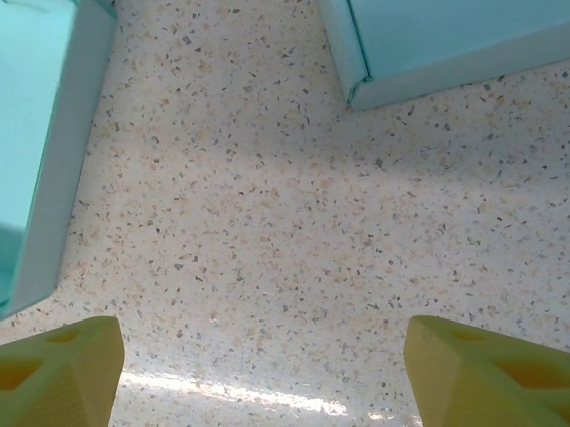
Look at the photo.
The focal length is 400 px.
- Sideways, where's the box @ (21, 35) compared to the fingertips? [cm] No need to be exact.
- 13 centimetres left
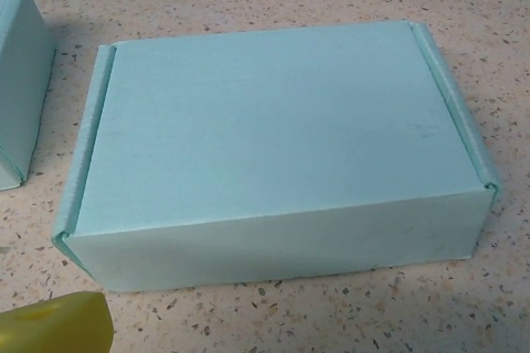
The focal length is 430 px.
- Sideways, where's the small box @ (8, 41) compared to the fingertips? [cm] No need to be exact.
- 15 centimetres left
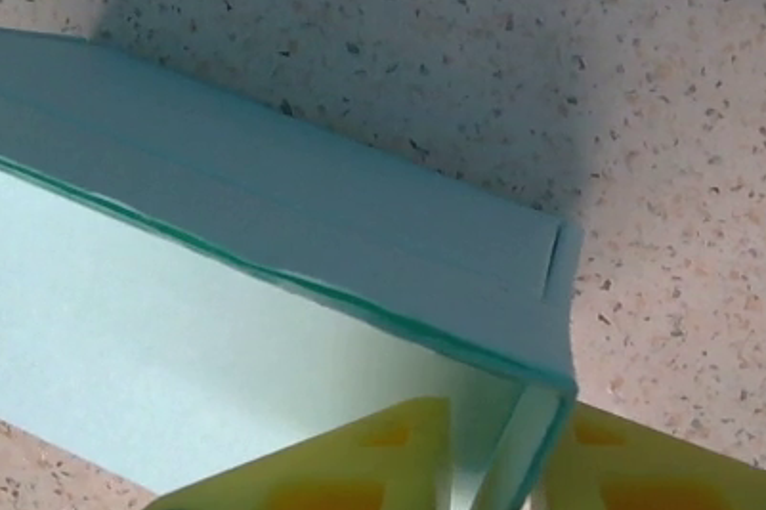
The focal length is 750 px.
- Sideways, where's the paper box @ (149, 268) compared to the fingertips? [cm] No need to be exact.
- 5 centimetres left
